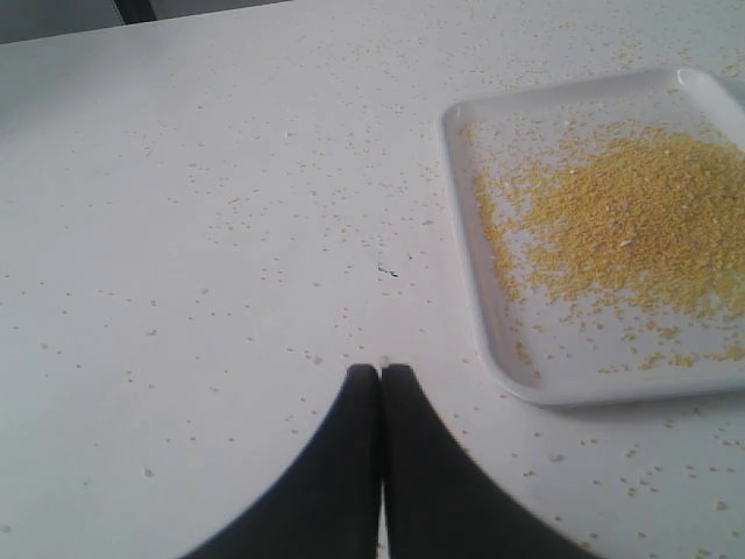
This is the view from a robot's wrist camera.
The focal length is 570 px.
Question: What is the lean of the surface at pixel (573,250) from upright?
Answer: 87°.

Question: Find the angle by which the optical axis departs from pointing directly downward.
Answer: 44°.

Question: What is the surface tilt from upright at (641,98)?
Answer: 87°.

